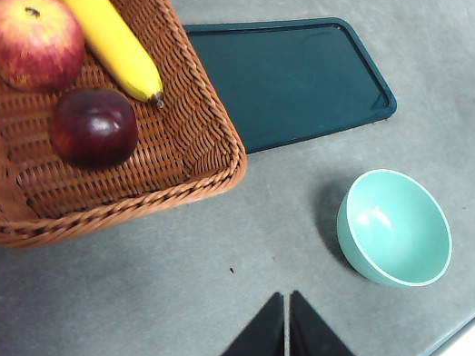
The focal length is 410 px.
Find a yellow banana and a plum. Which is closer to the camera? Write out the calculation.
Yellow banana: pixel (111, 40), depth ≈ 35.4 cm
Plum: pixel (94, 126), depth ≈ 29.9 cm
Comparison: 29.9 < 35.4
Answer: plum
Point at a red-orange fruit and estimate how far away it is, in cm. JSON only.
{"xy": [34, 40], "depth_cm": 29.9}
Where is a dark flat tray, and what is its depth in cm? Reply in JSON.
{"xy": [285, 77], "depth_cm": 49.1}
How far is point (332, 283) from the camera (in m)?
0.40
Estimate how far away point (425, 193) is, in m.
0.43
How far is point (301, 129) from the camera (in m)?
0.46
